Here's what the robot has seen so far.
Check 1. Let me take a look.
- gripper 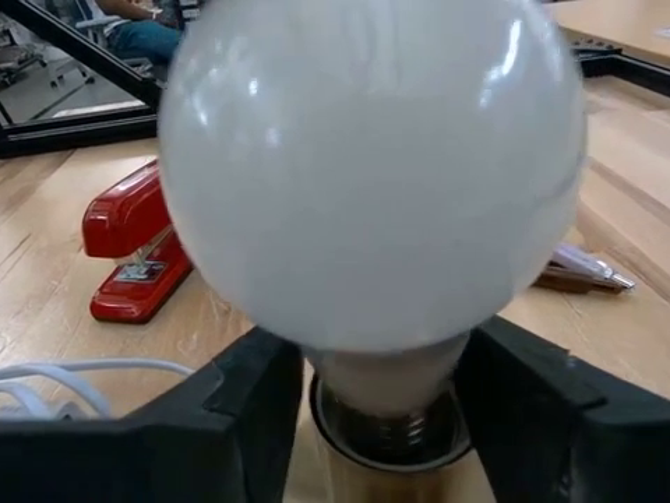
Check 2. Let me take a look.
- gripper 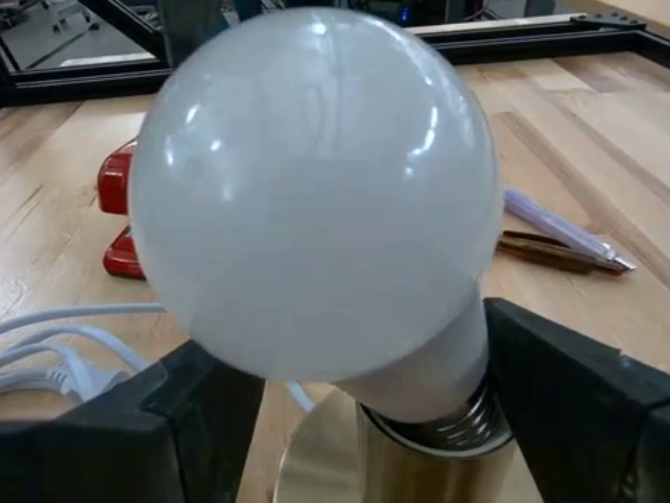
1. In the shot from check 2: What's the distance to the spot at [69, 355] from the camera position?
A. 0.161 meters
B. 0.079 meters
A
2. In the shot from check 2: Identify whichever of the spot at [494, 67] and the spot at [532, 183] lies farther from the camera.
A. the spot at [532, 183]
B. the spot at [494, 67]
B
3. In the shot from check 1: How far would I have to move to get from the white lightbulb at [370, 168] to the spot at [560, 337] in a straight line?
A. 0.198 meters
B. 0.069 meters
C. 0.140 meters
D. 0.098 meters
A
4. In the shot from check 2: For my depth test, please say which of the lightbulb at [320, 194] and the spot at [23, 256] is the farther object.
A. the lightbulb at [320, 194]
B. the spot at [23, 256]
B
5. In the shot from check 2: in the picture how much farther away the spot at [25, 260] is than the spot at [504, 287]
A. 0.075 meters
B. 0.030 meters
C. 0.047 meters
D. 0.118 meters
C
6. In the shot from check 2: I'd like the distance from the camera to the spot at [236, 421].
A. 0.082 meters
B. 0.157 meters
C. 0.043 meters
A
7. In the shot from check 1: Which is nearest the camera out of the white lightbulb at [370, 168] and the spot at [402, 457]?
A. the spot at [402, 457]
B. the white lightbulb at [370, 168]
B
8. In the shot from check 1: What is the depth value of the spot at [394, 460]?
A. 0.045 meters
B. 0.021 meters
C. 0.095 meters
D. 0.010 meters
C
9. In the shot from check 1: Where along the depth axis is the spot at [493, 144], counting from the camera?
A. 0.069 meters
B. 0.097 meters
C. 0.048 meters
C
